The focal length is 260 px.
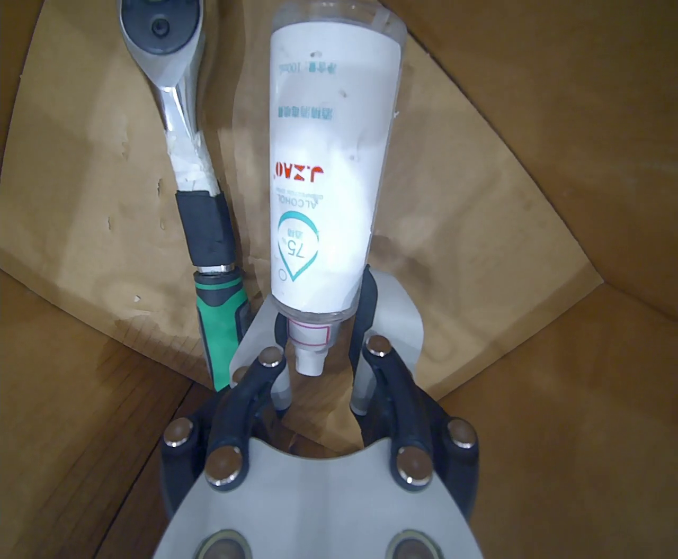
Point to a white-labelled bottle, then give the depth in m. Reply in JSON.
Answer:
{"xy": [328, 174], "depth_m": 0.079}

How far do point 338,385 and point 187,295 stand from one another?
0.109 metres

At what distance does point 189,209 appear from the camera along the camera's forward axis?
9.9 centimetres

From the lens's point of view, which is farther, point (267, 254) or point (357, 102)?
point (267, 254)

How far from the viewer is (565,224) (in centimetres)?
11.7

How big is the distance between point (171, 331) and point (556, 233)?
218 mm

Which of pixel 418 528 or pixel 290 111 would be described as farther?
pixel 290 111

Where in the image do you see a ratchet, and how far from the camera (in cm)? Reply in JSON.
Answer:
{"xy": [180, 122], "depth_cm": 8.5}

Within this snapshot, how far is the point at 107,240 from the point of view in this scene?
0.129 m

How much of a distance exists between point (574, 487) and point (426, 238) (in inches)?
5.01

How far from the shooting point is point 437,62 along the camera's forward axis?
9.1 centimetres

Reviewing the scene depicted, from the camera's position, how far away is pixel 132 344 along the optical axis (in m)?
0.162

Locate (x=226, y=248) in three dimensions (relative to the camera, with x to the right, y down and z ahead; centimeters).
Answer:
(-4.5, -1.1, 11.1)

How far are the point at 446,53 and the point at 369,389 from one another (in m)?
0.121

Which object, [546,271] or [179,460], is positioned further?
[546,271]

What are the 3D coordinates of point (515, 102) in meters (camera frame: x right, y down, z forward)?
(0.064, -0.059, 0.083)

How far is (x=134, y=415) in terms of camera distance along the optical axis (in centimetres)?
14.2

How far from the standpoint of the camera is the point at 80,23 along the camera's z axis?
86 millimetres

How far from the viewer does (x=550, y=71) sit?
2.49 inches
